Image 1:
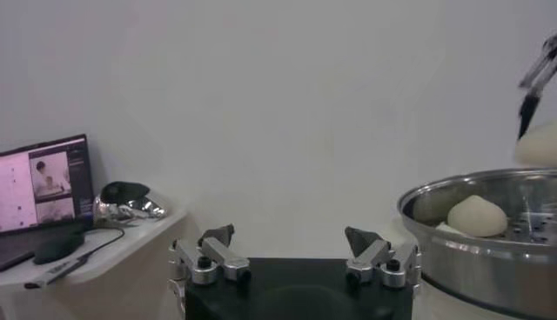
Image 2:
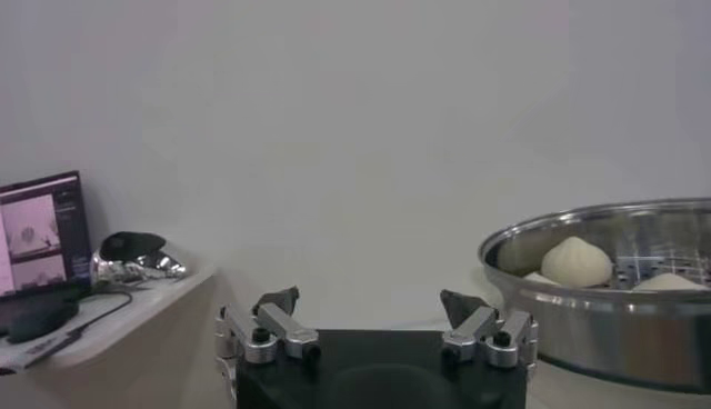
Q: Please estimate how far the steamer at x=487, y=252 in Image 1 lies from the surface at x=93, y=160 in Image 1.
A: 0.885 m.
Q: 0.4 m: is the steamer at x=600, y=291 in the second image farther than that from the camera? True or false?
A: False.
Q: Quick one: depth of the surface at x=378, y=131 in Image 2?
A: 0.706 m.
